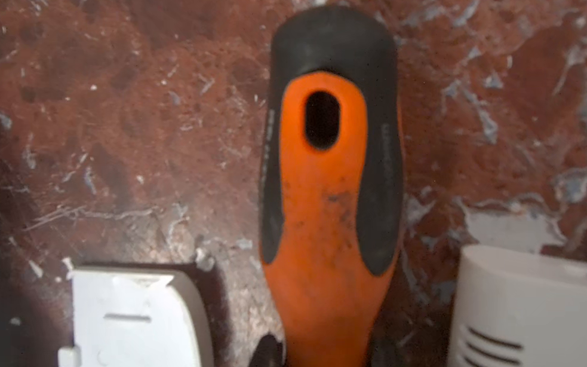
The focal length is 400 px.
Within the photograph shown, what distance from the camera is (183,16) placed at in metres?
0.10

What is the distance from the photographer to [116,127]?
115 millimetres

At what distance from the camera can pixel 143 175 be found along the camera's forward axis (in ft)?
0.38

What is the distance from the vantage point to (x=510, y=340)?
0.272 feet

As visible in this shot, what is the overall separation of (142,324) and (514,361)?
9.4 cm

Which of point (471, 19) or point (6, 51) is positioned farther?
point (6, 51)

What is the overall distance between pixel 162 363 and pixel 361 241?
7.7 cm

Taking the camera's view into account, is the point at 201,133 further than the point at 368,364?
Yes

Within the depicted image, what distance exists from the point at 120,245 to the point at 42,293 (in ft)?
0.10

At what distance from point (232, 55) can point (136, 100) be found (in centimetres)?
3.0

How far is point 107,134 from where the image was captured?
116mm

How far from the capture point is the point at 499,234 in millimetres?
95

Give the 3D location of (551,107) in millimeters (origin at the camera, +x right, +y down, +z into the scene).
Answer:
(59, -16, 87)

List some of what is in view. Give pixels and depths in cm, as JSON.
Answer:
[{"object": "orange-and-black-handled screwdriver", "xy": [330, 197], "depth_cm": 7.0}]

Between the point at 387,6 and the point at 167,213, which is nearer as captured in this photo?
the point at 387,6

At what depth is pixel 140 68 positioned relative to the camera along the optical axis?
111 mm

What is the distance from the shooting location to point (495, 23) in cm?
8.7

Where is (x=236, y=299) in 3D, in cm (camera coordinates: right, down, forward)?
(-1.5, 2.8, 11.4)
